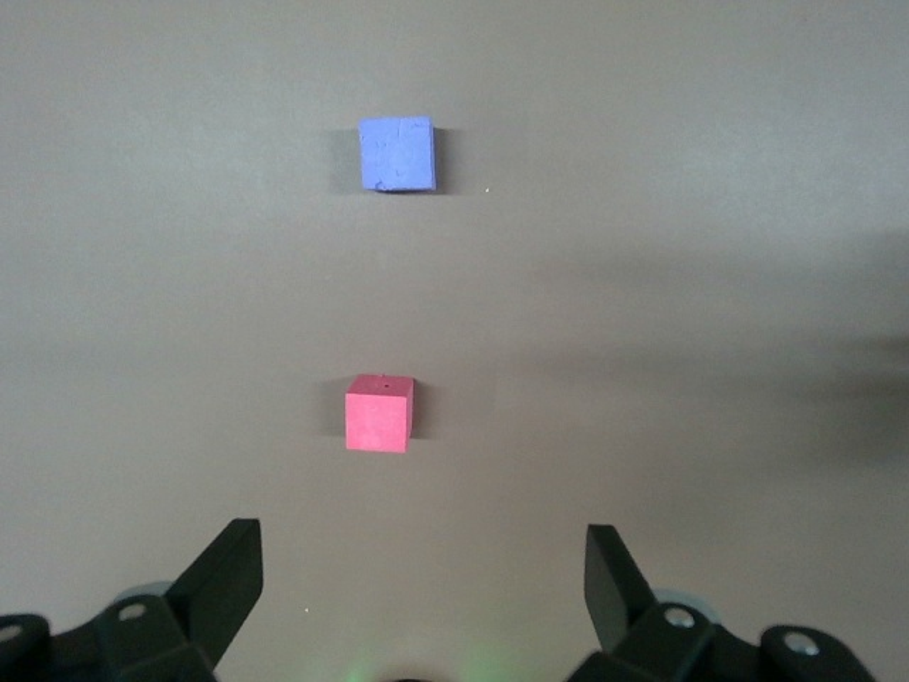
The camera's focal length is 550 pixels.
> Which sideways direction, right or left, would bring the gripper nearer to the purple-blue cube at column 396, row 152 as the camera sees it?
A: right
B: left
B
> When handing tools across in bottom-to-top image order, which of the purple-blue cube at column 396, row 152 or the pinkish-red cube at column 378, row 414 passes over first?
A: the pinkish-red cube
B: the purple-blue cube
A
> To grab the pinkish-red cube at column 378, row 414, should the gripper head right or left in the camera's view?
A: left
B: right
A
